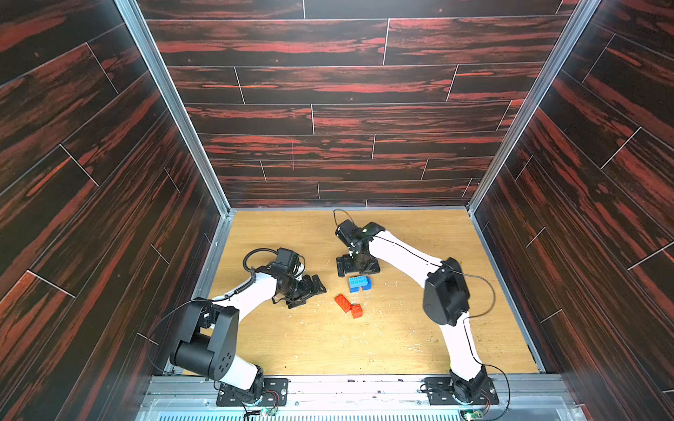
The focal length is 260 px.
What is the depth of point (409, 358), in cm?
81.8
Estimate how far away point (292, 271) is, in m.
0.767
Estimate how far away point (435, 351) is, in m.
0.827
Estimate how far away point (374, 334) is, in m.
0.864
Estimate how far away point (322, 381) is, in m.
0.784
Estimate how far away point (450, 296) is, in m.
0.559
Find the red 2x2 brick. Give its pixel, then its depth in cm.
(357, 311), 87.4 cm
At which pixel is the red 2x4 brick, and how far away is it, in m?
(344, 304), 0.910 m
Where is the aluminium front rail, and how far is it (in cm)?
(396, 399), 74.5 cm
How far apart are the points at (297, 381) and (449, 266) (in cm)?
57.5
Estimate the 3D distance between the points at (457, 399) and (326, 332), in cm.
42.1
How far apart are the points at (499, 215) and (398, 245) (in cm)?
67.8
